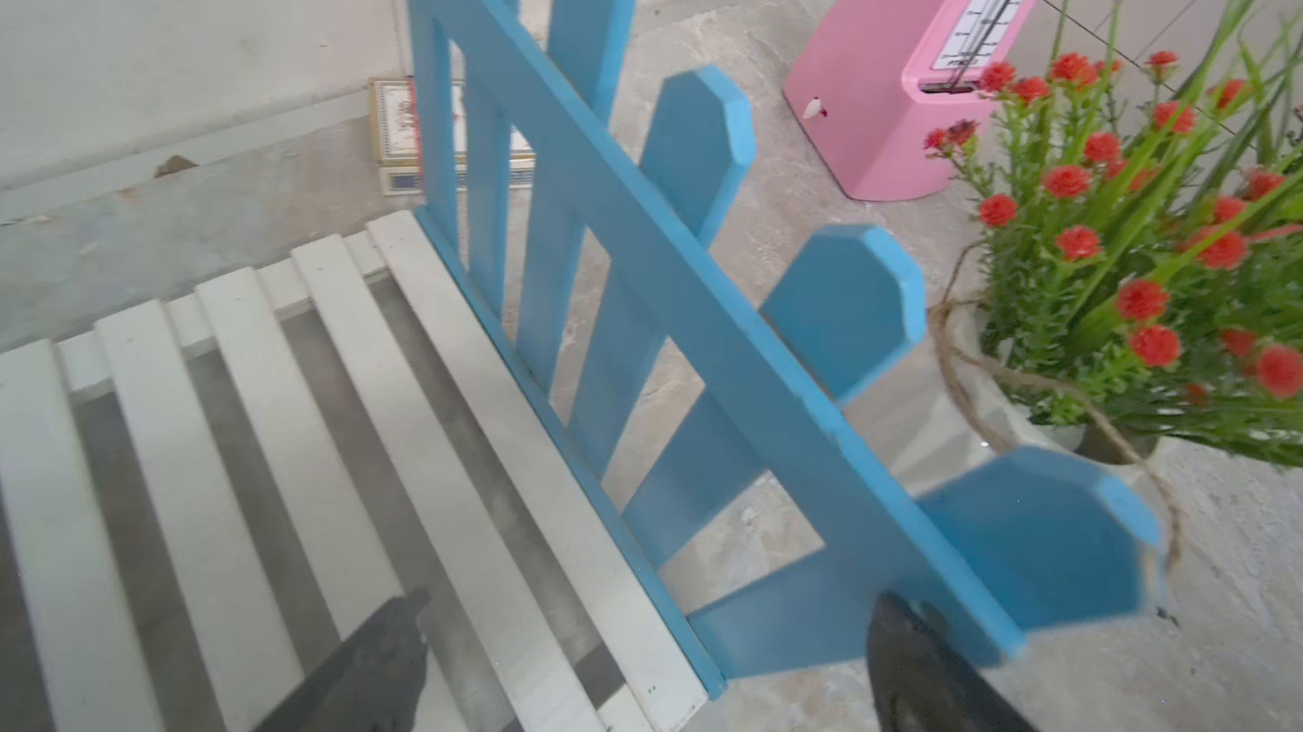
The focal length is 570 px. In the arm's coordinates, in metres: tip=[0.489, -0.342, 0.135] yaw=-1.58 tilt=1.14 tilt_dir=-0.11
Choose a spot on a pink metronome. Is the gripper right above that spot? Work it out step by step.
Pink metronome: pixel (930, 10)
Going straight down, the gripper lands at: (578, 674)
Offset right in the picture ≈ 0.147 m
Offset up in the picture ≈ 0.260 m
Picture right, in the arm's axes = (cos(yaw), sin(yaw)) = (cos(-1.58), sin(-1.58)) = (-0.009, -1.000)
Picture up, in the arm's axes = (-sin(yaw), cos(yaw)) = (1.000, -0.009)
Move = offset right * picture right + offset up * picture up = 0.147 * (-0.009, -1.000) + 0.260 * (1.000, -0.009) = (0.259, -0.149) m
Target = tip + move = (0.489, -0.342) + (0.259, -0.149) = (0.748, -0.491) m
Distance to move = sqrt(0.259^2 + (-0.149)^2) = 0.299 m
Lined up (within 0.02 m)? 0.299 >= 0.02, so no
